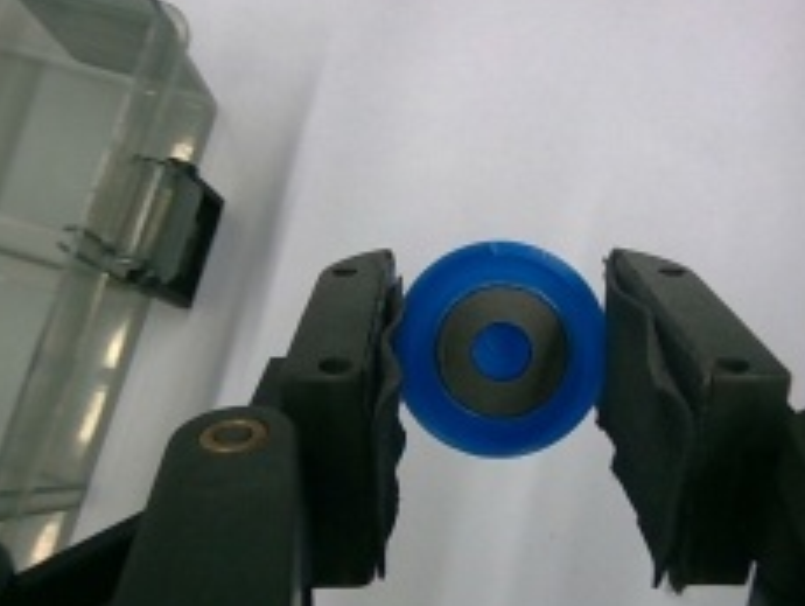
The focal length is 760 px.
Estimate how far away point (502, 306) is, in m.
0.094
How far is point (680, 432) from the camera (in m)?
0.078
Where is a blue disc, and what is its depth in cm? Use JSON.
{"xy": [498, 341], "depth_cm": 9.5}
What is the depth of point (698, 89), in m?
0.184
